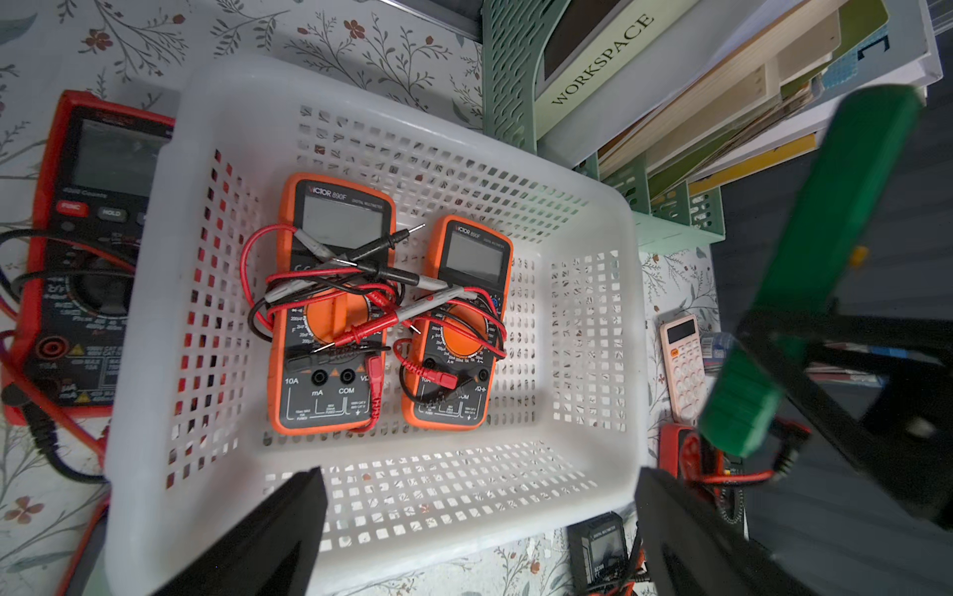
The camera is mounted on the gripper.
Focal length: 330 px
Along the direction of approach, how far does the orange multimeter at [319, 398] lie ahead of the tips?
Roughly 5in.
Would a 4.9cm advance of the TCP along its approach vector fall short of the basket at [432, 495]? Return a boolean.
true
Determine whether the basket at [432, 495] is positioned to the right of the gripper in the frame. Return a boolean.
false
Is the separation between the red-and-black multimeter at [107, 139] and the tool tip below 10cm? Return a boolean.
false
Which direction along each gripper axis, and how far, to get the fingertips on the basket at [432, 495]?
Shift 1in left, 6in down and 4in forward.
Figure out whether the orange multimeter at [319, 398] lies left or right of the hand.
For the orange multimeter at [319, 398], it's left.
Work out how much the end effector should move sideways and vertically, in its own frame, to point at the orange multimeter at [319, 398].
You'd move 4in left and 3in down.
